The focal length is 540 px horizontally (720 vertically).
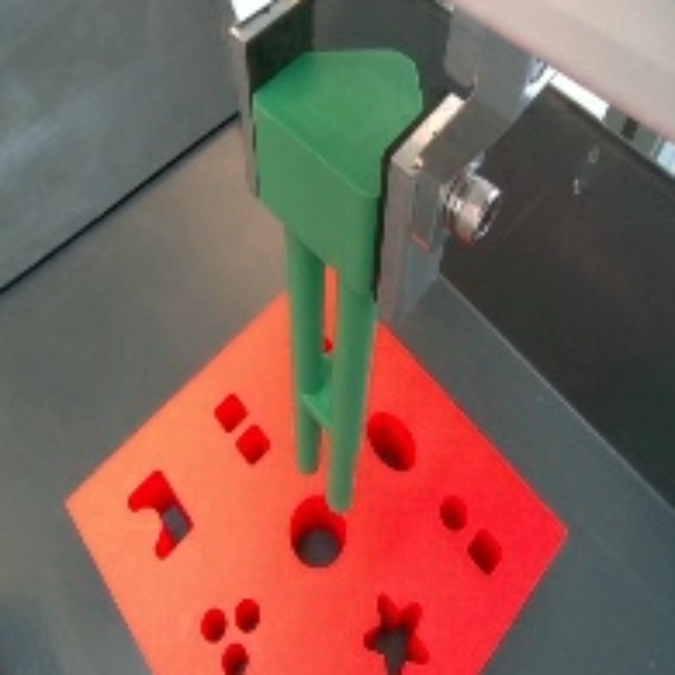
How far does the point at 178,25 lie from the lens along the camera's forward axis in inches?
20.96

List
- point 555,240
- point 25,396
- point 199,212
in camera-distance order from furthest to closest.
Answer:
1. point 199,212
2. point 25,396
3. point 555,240

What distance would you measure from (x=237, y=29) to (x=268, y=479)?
10.15 inches

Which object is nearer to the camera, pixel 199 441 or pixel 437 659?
pixel 437 659

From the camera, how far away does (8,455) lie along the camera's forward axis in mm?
401

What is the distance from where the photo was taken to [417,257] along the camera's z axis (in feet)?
0.401

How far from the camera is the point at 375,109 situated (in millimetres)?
128

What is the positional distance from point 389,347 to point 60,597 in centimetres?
26.5

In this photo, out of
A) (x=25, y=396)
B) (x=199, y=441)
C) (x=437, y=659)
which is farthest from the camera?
(x=25, y=396)

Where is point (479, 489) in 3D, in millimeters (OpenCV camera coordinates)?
(92, 74, 355)

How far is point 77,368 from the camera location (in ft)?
1.424

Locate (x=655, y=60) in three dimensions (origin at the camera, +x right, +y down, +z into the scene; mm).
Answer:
(37, -24, 64)

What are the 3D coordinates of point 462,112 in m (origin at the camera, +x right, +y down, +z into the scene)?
(0.025, -0.035, 0.112)

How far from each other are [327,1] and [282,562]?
34.2cm

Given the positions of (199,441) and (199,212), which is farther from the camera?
(199,212)

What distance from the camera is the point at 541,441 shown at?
0.425 metres

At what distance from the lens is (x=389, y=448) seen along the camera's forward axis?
1.304 ft

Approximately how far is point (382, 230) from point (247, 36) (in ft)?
0.154

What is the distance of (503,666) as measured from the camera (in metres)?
0.358

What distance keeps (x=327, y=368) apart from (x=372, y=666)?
0.168m

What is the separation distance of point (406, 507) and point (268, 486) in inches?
3.52

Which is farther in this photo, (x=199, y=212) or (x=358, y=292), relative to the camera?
(x=199, y=212)

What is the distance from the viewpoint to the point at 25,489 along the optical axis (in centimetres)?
39.0
